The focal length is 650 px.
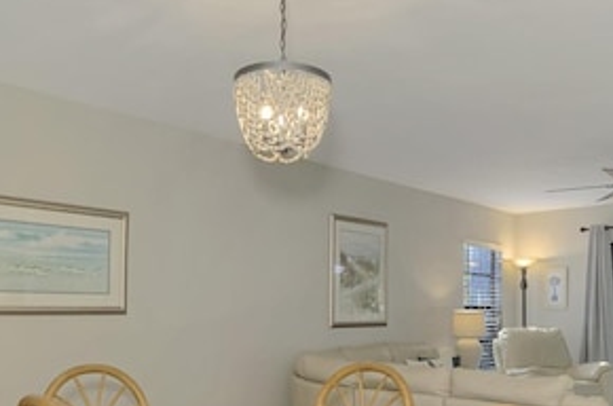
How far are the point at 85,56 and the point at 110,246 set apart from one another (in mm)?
1116

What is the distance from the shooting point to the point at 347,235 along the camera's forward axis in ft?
17.5

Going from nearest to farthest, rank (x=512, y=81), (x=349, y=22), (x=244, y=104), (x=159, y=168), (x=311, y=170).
(x=244, y=104) → (x=349, y=22) → (x=512, y=81) → (x=159, y=168) → (x=311, y=170)

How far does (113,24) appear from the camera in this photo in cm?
276

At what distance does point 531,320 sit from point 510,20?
561 cm

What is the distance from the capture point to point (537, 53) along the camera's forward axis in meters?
3.00

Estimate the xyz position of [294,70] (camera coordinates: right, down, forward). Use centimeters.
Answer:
(-3, -41, 214)

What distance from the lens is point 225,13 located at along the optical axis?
2.65 meters

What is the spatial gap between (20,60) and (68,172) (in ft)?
2.26

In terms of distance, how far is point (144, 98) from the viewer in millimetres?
3677

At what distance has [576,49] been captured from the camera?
9.69 ft

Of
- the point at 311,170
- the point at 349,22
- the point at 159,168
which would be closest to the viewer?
the point at 349,22

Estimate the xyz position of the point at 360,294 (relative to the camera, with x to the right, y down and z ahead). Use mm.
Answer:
(460, 793, 5406)

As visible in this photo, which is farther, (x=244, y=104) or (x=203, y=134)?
(x=203, y=134)

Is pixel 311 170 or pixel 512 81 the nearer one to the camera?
pixel 512 81

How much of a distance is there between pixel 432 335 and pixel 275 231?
2329mm

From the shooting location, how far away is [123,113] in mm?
3913

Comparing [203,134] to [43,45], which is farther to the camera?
[203,134]

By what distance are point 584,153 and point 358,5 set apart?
292cm

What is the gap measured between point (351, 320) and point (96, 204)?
2418mm

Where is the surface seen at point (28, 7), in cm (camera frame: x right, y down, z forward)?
(-105, -72, 262)

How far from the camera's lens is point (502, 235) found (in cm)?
750

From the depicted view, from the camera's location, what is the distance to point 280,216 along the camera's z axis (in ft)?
15.7
